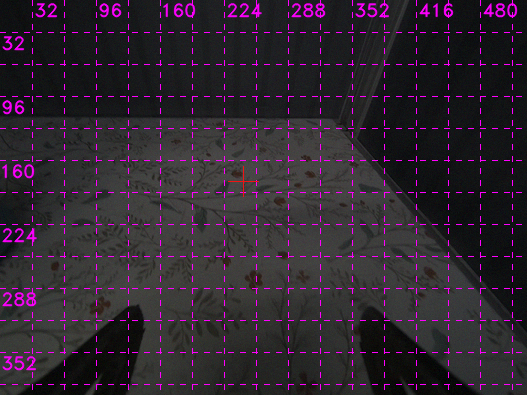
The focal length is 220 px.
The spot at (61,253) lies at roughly twenty centimetres from the camera.
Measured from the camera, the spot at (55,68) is thirty-six centimetres away.
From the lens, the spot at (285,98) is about forty-five centimetres away.
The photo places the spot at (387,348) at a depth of eight centimetres.
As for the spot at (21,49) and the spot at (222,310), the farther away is the spot at (21,49).
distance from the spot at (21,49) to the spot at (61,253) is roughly thirty-seven centimetres
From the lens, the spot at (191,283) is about nineteen centimetres away.
